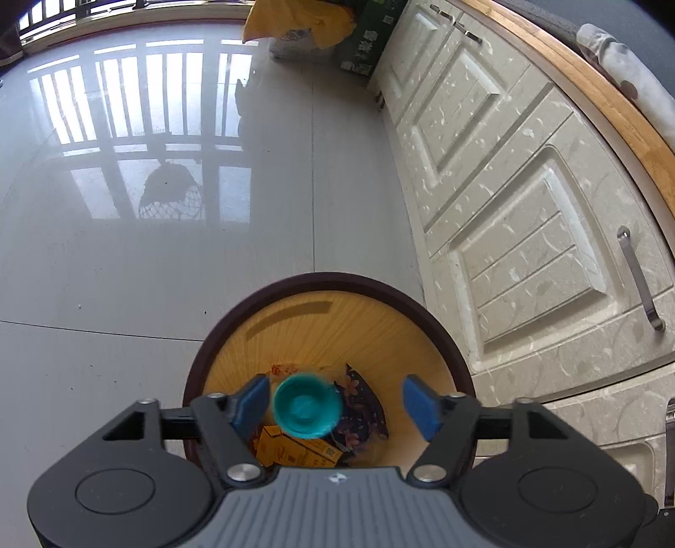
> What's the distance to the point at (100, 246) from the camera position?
18.0 inches
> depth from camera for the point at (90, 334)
15.8 inches
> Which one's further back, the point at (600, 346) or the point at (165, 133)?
The point at (165, 133)
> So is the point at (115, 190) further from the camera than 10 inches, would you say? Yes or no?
Yes
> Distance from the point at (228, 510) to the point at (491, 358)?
16.1 inches
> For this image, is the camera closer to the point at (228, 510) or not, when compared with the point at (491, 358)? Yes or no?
Yes
